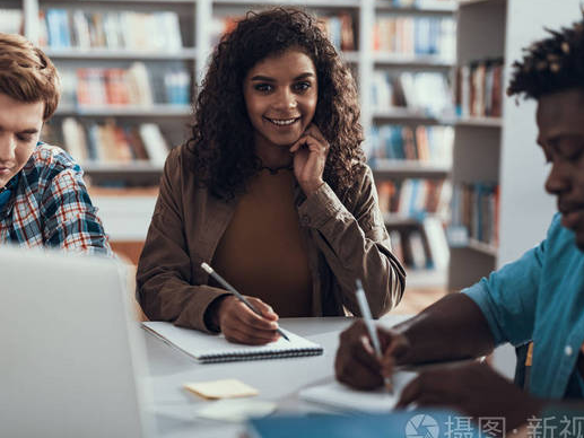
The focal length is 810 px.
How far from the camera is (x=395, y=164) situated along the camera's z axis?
17.4 feet

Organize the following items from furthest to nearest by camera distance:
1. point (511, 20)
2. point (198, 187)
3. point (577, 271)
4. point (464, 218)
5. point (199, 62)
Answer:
point (199, 62)
point (464, 218)
point (511, 20)
point (198, 187)
point (577, 271)

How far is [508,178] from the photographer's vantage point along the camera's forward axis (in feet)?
11.4

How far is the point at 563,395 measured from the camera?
121 centimetres

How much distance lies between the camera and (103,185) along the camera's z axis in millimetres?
5019

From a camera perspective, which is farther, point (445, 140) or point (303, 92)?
point (445, 140)

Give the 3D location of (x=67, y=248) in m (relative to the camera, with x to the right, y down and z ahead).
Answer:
(-0.44, 0.06, 1.60)

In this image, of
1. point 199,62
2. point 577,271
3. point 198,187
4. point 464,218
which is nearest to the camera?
point 577,271

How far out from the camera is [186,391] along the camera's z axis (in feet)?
3.76

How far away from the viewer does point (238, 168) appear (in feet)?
6.07

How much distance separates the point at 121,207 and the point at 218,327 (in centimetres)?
238

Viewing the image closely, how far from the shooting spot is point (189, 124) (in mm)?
2012

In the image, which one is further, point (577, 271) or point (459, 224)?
point (459, 224)

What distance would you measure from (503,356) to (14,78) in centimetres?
176

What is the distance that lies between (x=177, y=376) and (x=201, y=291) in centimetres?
32

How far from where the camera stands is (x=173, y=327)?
152cm

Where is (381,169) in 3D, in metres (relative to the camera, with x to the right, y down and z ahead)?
(0.60, -0.33, 5.49)

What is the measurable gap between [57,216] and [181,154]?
36cm

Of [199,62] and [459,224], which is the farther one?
[199,62]

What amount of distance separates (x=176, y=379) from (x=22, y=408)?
41 centimetres

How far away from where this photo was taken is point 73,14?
4862 mm

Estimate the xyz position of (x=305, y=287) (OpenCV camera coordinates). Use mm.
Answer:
(30, 154, 1843)

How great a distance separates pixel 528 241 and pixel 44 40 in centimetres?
301
